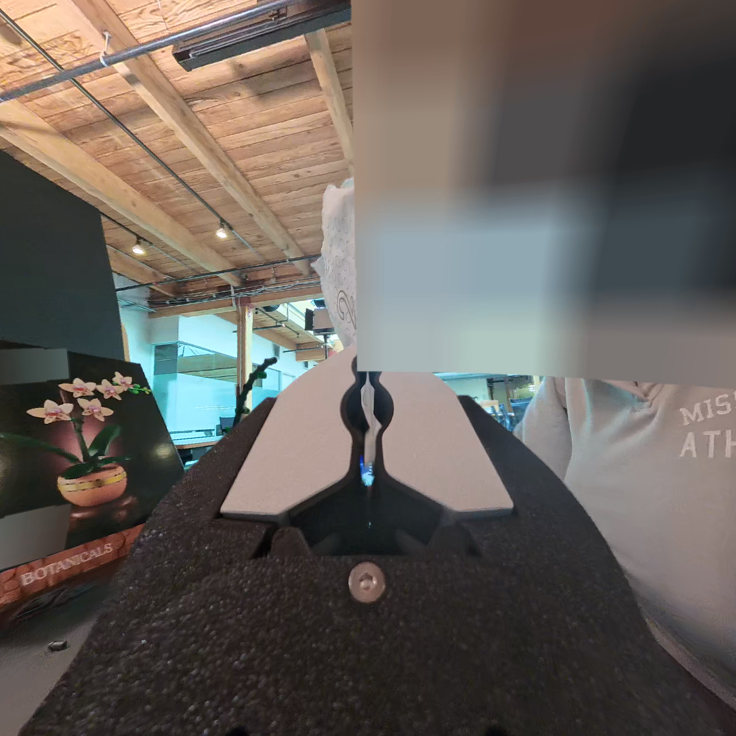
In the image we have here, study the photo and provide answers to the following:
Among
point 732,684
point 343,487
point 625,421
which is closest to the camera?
point 343,487

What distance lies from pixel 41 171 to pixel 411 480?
480.0 centimetres

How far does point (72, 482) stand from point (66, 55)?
3465 millimetres

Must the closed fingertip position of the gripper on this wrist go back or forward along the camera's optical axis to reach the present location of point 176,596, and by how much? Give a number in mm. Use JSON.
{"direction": "back", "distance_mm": 92}

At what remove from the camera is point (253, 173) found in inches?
127.25

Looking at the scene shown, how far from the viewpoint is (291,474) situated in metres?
0.07

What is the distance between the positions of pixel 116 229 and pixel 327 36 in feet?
11.91

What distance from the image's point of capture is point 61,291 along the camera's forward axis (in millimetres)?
467

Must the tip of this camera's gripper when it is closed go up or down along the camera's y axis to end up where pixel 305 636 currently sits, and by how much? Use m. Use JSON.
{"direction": "down", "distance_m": 0.047}

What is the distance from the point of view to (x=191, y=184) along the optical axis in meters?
3.35

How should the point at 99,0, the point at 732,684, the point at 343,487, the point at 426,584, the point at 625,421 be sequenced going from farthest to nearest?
the point at 99,0 → the point at 625,421 → the point at 732,684 → the point at 343,487 → the point at 426,584

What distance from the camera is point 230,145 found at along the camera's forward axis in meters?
2.91

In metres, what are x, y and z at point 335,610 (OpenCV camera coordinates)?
(-0.005, 0.037, 0.047)

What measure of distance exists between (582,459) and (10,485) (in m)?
0.51

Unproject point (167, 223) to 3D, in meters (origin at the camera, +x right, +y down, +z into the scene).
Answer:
(-2.437, -1.753, 3.750)

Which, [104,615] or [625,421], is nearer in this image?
[104,615]

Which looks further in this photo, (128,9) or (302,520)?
(128,9)

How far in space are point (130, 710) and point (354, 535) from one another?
0.14 m

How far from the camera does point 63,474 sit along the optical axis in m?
0.31

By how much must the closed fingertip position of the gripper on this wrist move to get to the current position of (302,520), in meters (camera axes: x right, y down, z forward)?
(-0.014, 0.041, -0.079)

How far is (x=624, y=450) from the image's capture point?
0.802 feet

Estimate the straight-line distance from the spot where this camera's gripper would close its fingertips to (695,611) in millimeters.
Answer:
243

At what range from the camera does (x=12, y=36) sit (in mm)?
2039

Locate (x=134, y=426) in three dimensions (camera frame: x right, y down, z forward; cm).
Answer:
(-30.5, 7.6, 40.3)

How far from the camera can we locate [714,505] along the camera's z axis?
17.7 centimetres

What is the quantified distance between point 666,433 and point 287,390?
264mm
